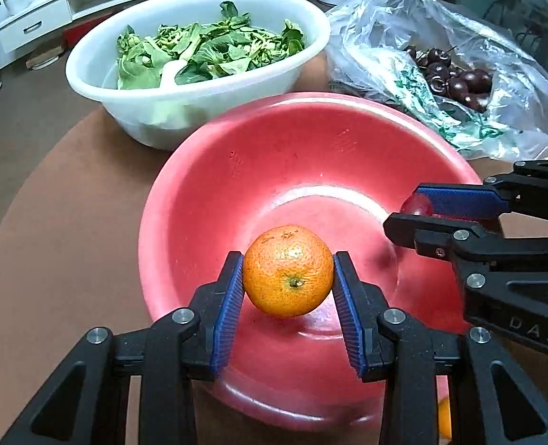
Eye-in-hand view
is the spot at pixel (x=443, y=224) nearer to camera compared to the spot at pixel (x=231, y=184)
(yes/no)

Yes.

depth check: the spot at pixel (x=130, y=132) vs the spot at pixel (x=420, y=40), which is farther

The spot at pixel (x=420, y=40), I'd say.

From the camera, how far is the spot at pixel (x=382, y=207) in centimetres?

I'd estimate 20.1 cm.

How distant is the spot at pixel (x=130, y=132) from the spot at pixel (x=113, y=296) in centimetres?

Best guess: 13.0 cm.

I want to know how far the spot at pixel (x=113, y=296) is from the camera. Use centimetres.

It's about 17.0 cm away.

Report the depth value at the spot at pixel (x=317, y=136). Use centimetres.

Its depth is about 19.3 cm.

